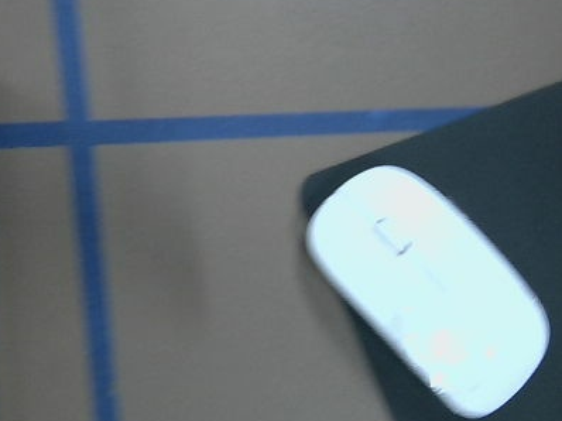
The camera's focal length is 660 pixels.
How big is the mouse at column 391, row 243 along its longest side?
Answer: 11.8 cm
